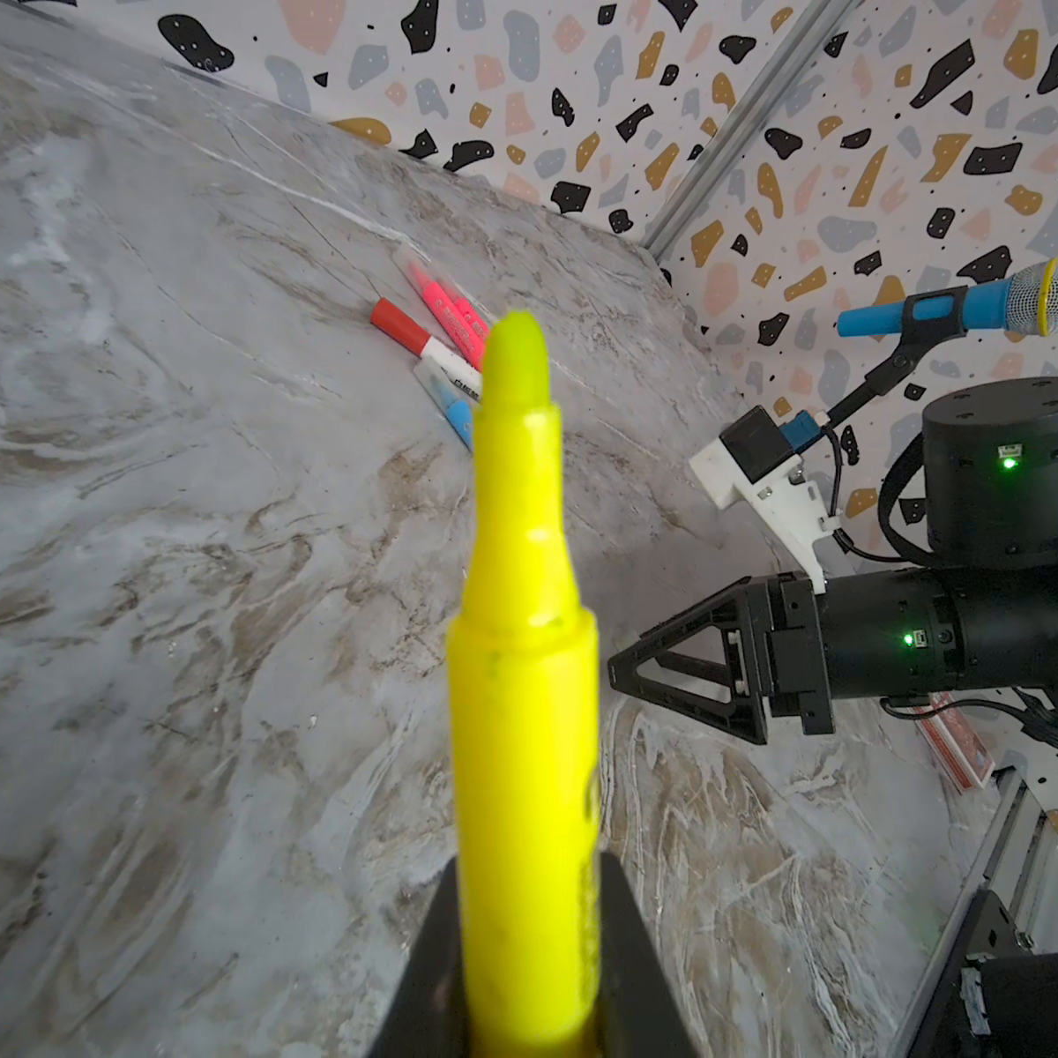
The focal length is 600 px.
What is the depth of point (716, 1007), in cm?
28.4
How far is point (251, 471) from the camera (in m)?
0.285
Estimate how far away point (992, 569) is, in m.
0.259
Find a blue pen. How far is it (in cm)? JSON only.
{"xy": [427, 380], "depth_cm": 38.6}
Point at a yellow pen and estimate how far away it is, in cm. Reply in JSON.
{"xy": [556, 975], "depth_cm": 5.5}
